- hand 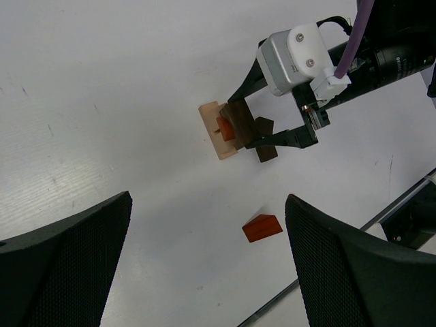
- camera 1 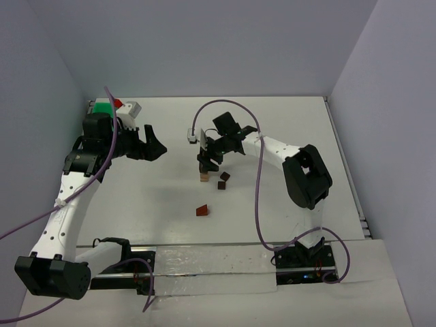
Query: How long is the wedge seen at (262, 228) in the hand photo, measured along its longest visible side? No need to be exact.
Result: 6cm end to end.
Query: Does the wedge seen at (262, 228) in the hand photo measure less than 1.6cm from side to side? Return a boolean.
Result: false
